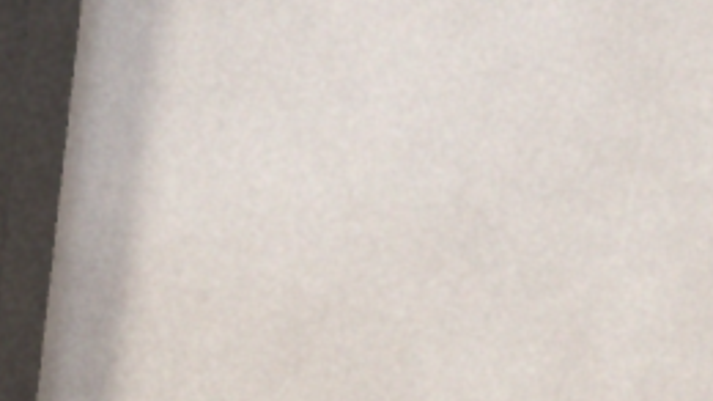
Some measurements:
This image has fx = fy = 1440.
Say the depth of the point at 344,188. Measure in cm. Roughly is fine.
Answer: 26 cm.
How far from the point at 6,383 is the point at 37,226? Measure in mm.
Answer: 28 mm.
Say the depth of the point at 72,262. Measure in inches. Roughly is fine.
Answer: 10 in.
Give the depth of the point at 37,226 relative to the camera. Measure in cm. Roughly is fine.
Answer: 23 cm.
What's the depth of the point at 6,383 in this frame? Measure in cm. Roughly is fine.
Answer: 24 cm.
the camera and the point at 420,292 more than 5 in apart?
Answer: Yes.
